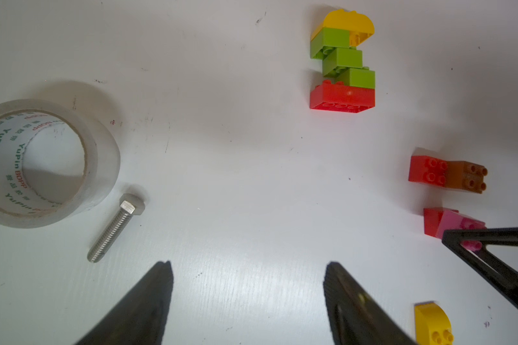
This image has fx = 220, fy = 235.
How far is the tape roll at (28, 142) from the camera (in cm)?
16.2
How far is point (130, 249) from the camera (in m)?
0.218
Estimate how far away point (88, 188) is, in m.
0.175
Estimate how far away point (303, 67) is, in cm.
26.3
